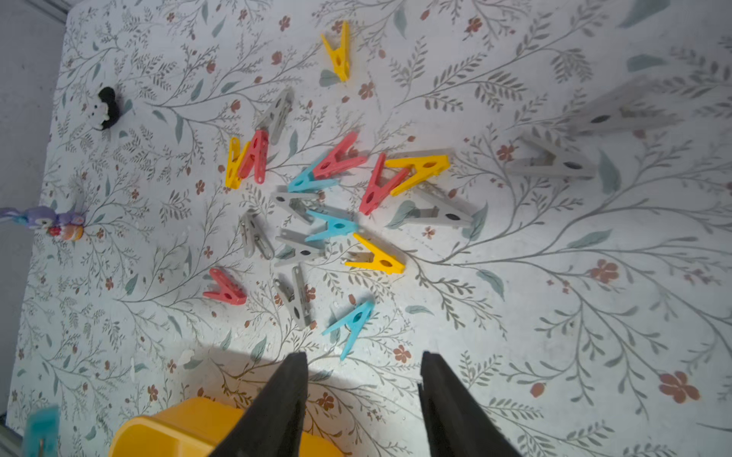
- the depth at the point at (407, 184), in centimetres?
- Roughly 22.6 cm.
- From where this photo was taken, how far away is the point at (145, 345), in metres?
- Somewhere near 0.337 m.
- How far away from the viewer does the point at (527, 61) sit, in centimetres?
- About 21.3 cm.
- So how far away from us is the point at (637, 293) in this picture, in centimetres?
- Maybe 17.7 cm.
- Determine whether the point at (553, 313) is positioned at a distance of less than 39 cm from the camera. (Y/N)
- Y
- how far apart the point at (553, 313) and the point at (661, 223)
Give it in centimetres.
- Straight line: 9.0 cm.
